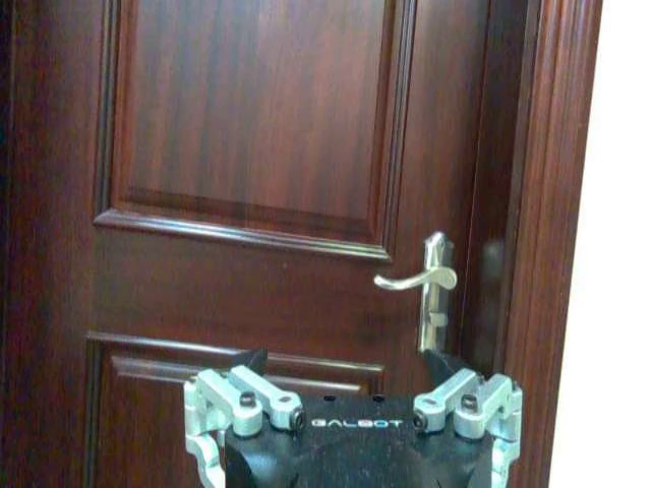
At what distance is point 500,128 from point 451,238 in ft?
0.437

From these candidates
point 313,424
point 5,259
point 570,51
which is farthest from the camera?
point 5,259

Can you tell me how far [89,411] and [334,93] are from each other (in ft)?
1.681

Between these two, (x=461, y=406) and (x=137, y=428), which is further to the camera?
(x=137, y=428)

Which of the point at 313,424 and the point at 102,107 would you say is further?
the point at 102,107

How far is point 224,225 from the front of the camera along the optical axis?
49.3 cm

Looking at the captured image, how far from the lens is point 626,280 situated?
1.404ft

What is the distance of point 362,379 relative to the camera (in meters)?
0.509

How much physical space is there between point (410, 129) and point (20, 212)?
573 mm

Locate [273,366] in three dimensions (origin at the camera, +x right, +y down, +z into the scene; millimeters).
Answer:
(-88, 137, 503)

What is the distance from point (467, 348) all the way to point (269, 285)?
29.9 centimetres

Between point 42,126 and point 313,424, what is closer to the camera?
point 313,424

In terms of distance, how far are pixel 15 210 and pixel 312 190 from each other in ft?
1.394

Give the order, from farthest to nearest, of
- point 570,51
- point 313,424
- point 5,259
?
point 5,259 > point 570,51 > point 313,424

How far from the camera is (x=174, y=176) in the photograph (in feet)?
1.599

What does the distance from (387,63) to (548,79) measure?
21.0cm

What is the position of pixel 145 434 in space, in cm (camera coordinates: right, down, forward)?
(-28.1, 21.4, 49.9)

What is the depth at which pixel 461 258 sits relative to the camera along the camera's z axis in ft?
1.640

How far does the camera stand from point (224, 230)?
1.619 feet

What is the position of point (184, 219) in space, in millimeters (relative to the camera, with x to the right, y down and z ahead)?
(-217, -30, 490)

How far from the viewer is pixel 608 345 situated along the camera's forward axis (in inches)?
16.89

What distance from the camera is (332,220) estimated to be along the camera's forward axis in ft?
1.641

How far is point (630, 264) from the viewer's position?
0.428 metres
